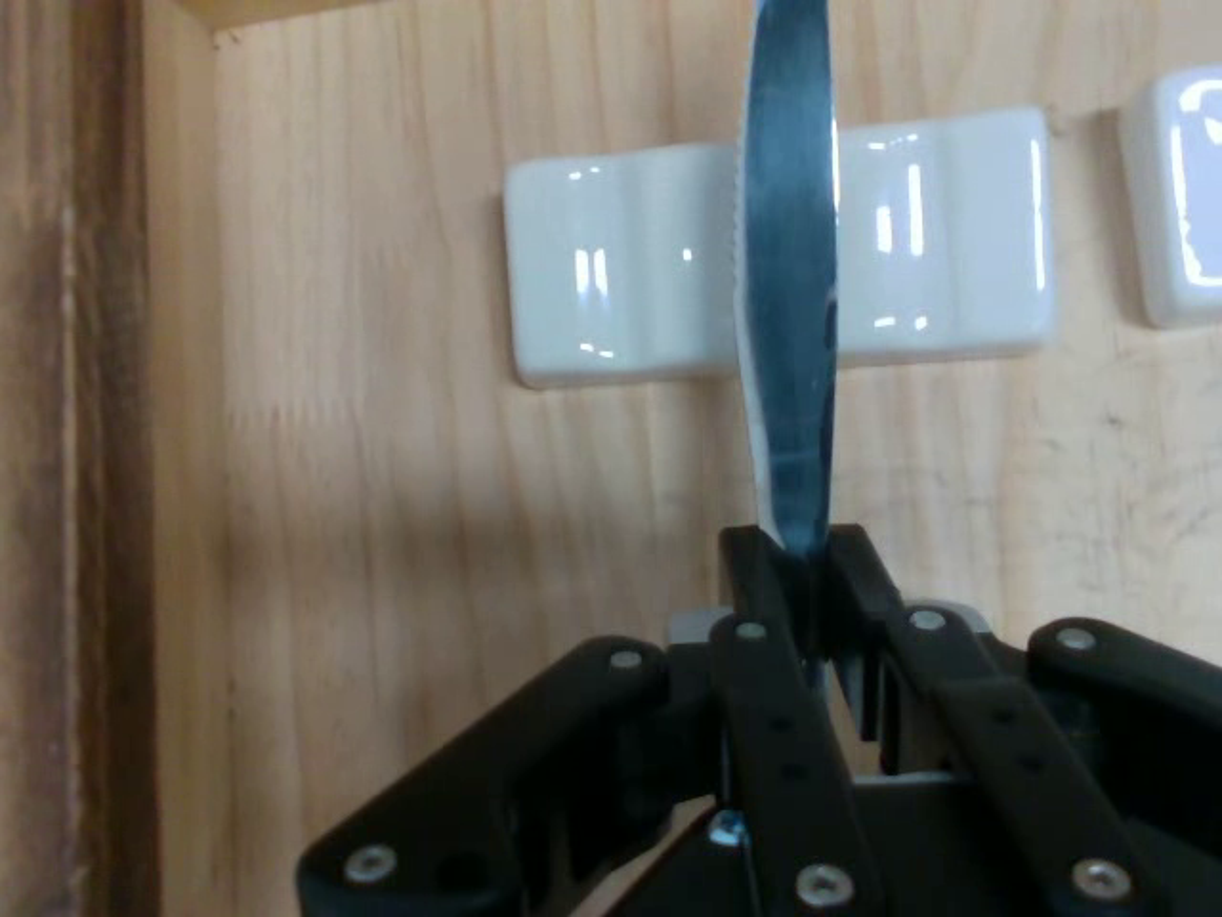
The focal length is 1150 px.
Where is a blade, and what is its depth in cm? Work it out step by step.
Position in the image: (787, 170)
Opposite edges: (739, 277), (835, 277)
Size in the image = 835 - 739 = 96 px
Actual size: about 1.5 cm
Distance = focal length * actual size / size in the image = 1150 * 1.5 / 96 = 18.0 cm
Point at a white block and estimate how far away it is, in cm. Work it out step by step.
Position in the image: (1173, 123)
Opposite edges: (1171, 75), (1171, 325)
Size in the image = 325 - 75 = 250 px
Actual size: about 4.5 cm
Distance = focal length * actual size / size in the image = 1150 * 4.5 / 250 = 20.7 cm
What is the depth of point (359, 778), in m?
0.240
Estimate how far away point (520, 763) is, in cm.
12.1
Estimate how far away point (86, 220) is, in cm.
14.8
